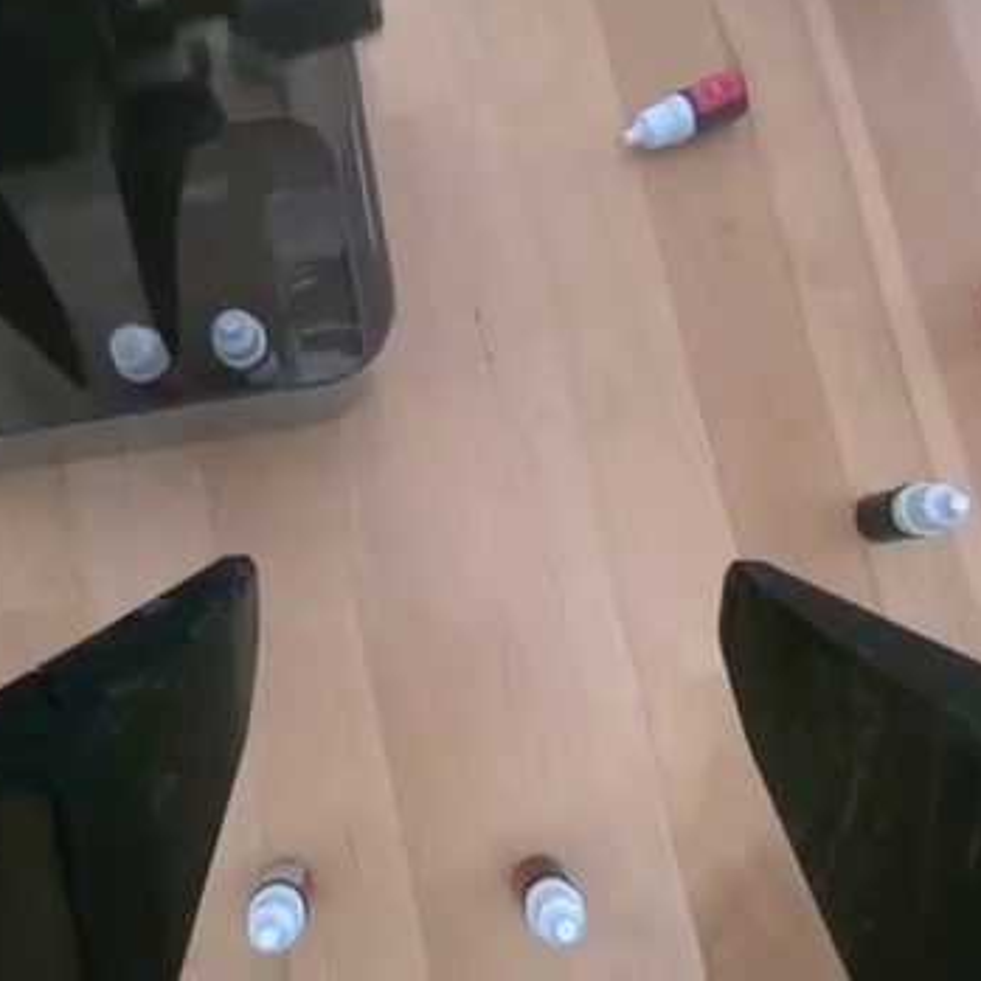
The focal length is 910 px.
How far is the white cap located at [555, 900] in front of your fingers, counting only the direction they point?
Still 121 mm.
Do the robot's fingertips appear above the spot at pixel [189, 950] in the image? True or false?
True.
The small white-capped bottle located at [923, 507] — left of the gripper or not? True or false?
False.
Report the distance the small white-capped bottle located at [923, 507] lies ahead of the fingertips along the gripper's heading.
Approximately 182 mm.
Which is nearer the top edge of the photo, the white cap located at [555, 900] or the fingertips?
The fingertips are closer to the top edge than the white cap located at [555, 900].
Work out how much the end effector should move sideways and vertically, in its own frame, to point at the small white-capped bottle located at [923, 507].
Go 161 mm right and 60 mm down.
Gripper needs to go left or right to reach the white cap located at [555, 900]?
It's right for the white cap located at [555, 900].
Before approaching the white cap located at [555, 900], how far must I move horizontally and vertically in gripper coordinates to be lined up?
It's 35 mm right and 167 mm down in the gripper's frame.
